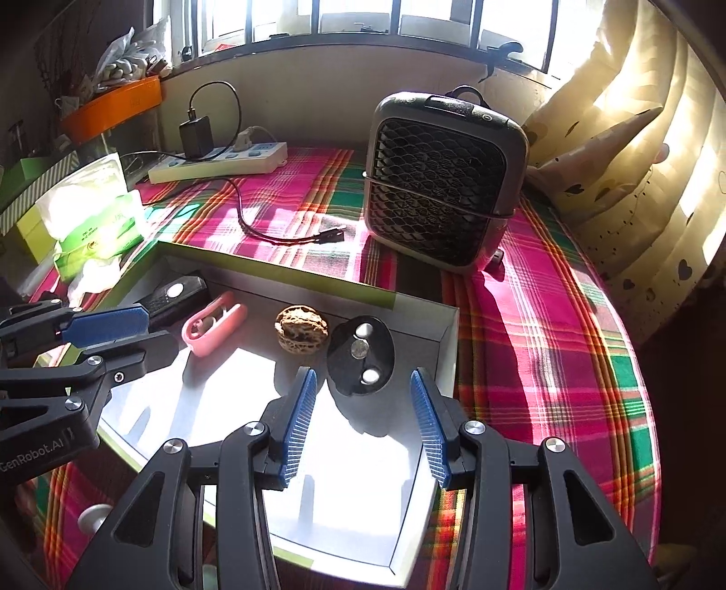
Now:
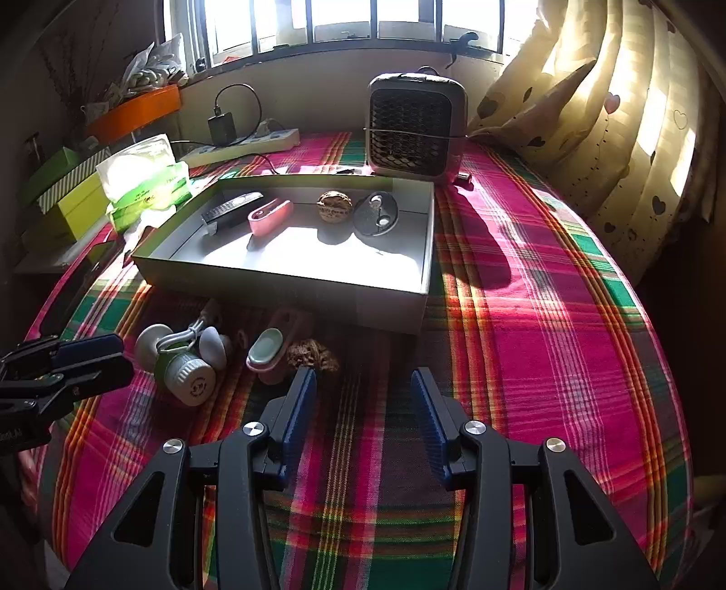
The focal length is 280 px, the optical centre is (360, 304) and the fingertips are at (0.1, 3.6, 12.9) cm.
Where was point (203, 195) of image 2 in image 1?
[139, 266]
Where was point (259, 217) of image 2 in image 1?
[198, 331]
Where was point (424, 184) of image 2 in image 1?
[440, 309]
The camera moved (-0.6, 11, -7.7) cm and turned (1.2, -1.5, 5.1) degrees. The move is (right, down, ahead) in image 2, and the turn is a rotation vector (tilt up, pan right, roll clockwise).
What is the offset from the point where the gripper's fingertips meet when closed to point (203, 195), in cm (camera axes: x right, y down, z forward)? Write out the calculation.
In image 1: (139, 266)
Lens distortion: too large to triangulate
Estimated depth ≈ 25.3 cm
Right of the camera ≈ -17.1 cm
Down from the camera ≈ -11.8 cm
From the fingertips = (right, down, depth) − fingertips = (-17.1, -11.8, 25.3) − (0.1, 3.6, 12.9) = (-17.2, -15.4, 12.4) cm
Would the fingertips close on that exact spot? no
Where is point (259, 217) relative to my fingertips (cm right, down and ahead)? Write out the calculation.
In image 1: (198, 331)
Lens distortion: too large to triangulate
Estimated depth ≈ 24.0 cm
Right of the camera ≈ -9.4 cm
Down from the camera ≈ -8.1 cm
From the fingertips = (right, down, depth) − fingertips = (-9.4, -8.1, 24.0) − (0.1, 3.6, 12.9) = (-9.5, -11.7, 11.1) cm
Would the fingertips close on that exact spot? no
